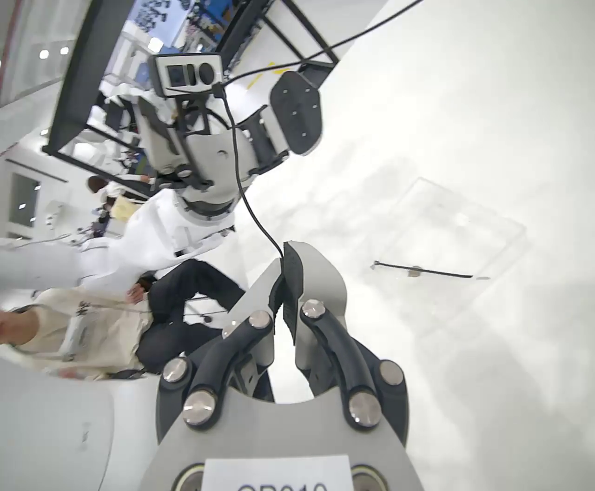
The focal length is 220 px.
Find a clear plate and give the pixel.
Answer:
(492,232)

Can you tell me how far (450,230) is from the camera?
204mm

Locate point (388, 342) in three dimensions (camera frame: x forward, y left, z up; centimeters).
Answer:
(21.5, -9.5, -9.9)

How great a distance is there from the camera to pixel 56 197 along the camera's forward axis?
3.482 metres

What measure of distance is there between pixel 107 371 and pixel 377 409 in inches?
47.38

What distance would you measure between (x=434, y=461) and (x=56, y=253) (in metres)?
0.597

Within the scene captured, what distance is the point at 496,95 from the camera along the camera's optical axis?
0.203 meters

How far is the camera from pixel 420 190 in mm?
237

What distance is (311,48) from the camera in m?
1.863

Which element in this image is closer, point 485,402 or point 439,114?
point 485,402

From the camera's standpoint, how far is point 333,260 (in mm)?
295

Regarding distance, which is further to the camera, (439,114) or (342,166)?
(342,166)

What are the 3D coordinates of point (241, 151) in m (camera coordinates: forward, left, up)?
(0.198, 0.044, 0.081)

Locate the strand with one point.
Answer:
(250, 211)

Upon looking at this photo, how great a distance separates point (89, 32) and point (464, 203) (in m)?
0.915

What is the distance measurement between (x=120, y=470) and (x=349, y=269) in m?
0.453

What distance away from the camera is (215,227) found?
0.299 m

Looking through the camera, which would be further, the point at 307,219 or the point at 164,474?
the point at 307,219

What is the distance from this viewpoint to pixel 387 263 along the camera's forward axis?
24.0cm
